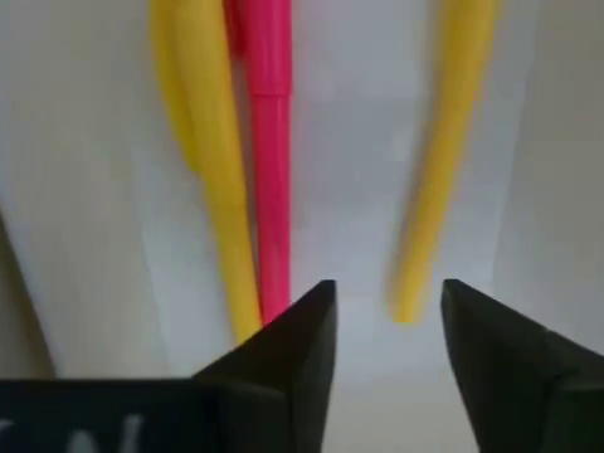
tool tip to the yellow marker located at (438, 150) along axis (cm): 3
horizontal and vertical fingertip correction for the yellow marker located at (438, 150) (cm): 2 right; 4 up
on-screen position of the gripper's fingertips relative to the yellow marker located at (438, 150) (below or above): below
